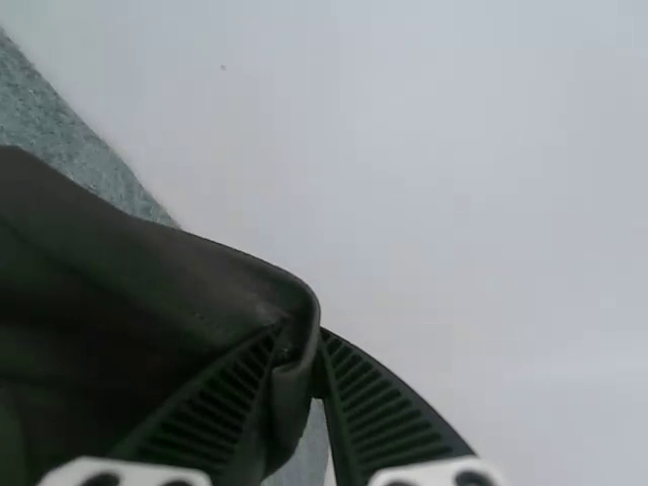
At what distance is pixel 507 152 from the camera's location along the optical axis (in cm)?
30.5

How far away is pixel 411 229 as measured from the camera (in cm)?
35.0

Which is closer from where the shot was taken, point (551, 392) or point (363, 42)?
point (363, 42)

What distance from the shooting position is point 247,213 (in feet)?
1.286

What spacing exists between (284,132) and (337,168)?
4.8 centimetres

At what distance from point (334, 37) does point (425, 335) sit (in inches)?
10.21

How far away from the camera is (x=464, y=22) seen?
0.878 feet

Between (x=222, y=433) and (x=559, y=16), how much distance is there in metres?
0.278

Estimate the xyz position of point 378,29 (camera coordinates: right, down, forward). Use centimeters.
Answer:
(2.7, -13.1, 28.2)

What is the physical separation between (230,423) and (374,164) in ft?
0.869

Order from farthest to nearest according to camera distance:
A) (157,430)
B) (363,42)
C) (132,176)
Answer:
(132,176), (363,42), (157,430)

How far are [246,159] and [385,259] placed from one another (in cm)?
13.7

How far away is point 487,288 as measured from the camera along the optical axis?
1.188 ft

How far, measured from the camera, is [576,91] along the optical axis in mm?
276

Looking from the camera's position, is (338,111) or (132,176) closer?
(338,111)

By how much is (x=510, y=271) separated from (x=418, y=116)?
13.9cm

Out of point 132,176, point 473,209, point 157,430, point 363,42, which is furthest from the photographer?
point 132,176

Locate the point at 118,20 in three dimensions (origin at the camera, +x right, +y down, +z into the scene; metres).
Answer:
(-0.151, -0.156, 0.321)

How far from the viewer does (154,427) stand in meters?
0.083

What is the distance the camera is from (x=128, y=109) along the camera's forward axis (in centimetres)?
37.0

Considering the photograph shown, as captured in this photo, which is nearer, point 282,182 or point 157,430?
point 157,430

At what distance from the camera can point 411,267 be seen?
36.8 cm

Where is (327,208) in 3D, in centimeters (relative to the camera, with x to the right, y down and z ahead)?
(-0.5, -2.8, 36.2)
